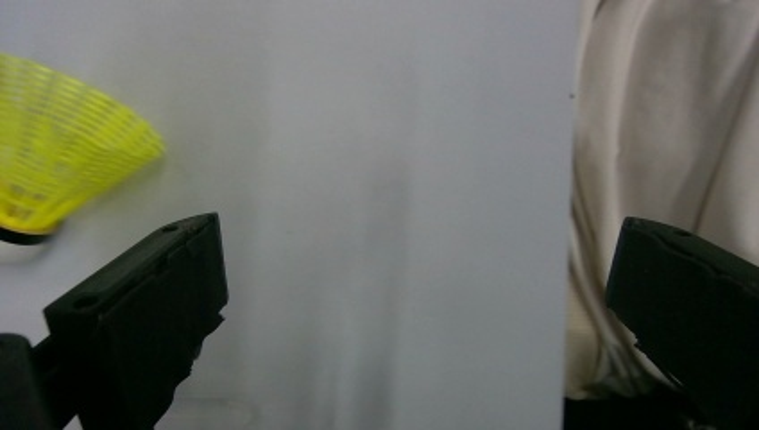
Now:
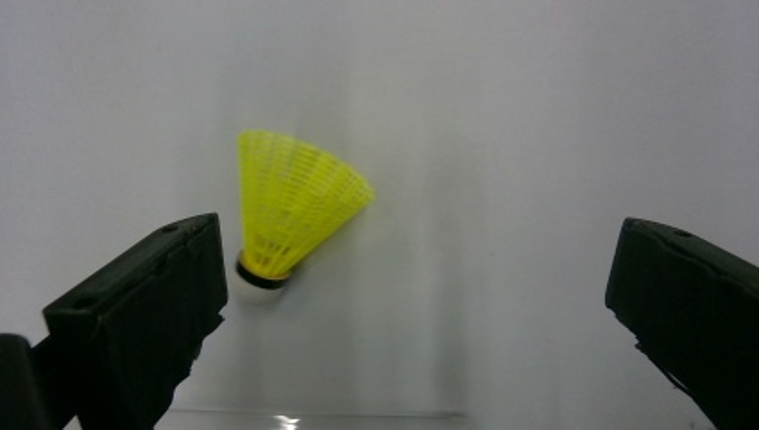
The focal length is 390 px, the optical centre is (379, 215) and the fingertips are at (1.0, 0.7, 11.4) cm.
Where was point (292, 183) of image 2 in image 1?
[74, 132]
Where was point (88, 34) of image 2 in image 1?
out of view
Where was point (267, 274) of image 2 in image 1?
[22, 227]
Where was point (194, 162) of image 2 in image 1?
out of view
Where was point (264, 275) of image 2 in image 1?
[16, 228]
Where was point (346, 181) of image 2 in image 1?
[143, 139]
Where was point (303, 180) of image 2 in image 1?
[90, 130]
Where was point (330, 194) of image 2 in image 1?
[122, 149]
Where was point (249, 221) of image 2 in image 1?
[5, 169]
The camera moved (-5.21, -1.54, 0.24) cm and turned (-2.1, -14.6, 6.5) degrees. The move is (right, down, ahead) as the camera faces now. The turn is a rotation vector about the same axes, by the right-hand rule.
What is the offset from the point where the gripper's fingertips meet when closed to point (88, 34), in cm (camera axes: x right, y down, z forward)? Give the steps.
Same point in image 1: out of view, so can't triangulate
Estimated depth ≈ 22.3 cm
Right of the camera ≈ -16.8 cm
Down from the camera ≈ -10.4 cm
Offset = (right, down, depth) - fingertips = (-16.8, -10.4, 22.3) - (1.0, 0.7, 11.4) = (-17.8, -11.1, 10.9) cm
Is that point where the fingertips would close? no
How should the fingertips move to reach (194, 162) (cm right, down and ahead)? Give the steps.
Same point in image 1: out of view, so can't triangulate
Estimated depth ≈ 21.3 cm
Right of the camera = (x - centre x) · depth / focal length = (194 - 379) · 21.3 / 390 = -10.1 cm
Down from the camera = (y - centre y) · depth / focal length = (162 - 215) · 21.3 / 390 = -2.9 cm
Offset = (right, down, depth) - fingertips = (-10.1, -2.9, 21.3) - (1.0, 0.7, 11.4) = (-11.1, -3.6, 9.9) cm
Is that point where the fingertips would close? no
